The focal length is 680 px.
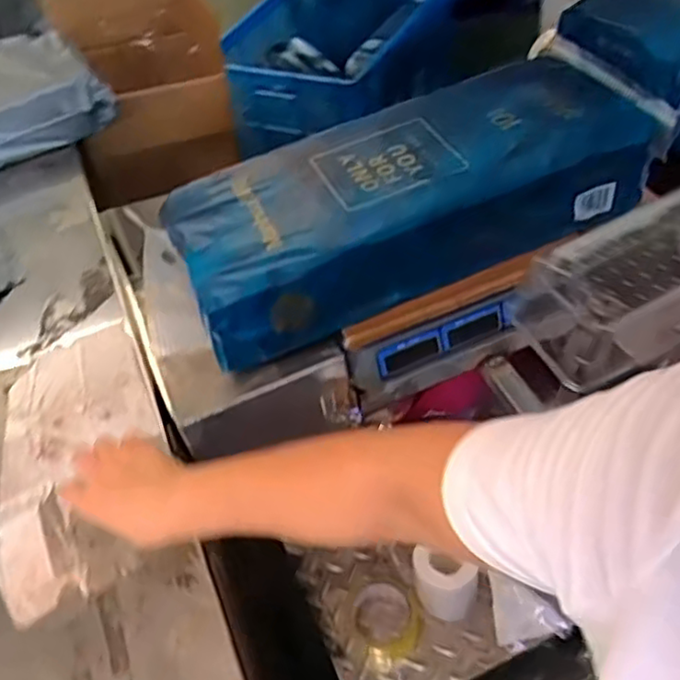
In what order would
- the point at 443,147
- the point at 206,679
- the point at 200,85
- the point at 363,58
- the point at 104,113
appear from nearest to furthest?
the point at 206,679
the point at 443,147
the point at 104,113
the point at 200,85
the point at 363,58

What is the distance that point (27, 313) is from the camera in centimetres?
97.9

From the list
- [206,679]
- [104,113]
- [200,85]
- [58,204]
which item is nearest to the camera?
[206,679]

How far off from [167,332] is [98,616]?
0.29m

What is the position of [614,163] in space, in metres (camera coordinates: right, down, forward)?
(0.311, -0.200, 0.789)

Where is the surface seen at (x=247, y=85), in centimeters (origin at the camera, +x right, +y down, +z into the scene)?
(-25.9, -71.4, 193.4)

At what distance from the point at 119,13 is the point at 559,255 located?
1.33 m

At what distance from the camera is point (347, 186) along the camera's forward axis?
0.77m

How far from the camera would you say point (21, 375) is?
0.89 meters

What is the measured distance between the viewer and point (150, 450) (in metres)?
0.56

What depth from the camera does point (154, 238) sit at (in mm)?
797

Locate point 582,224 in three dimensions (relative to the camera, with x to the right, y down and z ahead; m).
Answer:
(0.291, -0.138, 0.831)

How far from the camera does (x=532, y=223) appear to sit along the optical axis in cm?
80.2

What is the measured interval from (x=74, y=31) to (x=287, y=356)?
108.9cm

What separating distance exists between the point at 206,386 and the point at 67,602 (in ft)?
0.84

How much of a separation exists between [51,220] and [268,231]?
52.4 centimetres

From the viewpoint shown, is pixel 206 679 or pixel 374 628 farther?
pixel 374 628

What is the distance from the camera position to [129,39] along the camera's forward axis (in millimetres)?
1492

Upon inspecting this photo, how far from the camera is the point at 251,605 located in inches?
47.19

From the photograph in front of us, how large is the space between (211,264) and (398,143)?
0.27 m

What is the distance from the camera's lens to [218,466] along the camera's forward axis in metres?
0.49

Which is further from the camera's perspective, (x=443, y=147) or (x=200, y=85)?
(x=200, y=85)

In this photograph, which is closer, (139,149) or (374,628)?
(374,628)
